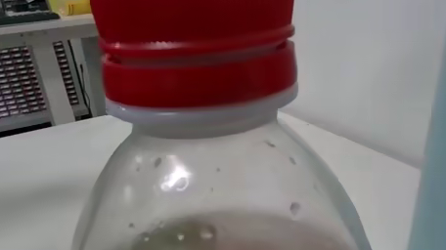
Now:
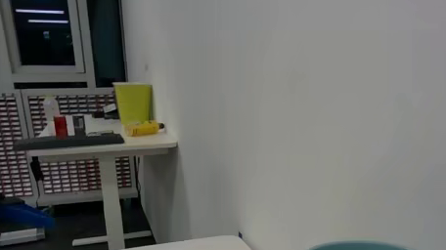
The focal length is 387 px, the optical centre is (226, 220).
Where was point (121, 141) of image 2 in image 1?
[56, 17]
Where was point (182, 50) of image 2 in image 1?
out of view
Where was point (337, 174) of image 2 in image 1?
out of view
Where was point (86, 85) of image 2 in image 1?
out of view
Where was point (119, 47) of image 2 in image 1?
out of view
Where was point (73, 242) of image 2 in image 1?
hidden
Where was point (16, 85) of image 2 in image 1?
out of view
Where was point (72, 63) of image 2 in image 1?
out of view
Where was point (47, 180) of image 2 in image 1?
out of view
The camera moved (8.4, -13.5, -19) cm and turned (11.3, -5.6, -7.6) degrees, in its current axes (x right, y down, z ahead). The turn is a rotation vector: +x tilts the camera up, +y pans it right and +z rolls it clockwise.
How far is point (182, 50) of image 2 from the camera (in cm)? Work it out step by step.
Match in image 1: out of view, so can't triangulate
Depth by eye: about 138.5 cm
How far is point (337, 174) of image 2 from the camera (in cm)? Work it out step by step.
Match in image 1: out of view, so can't triangulate
Depth by eye: about 58.6 cm
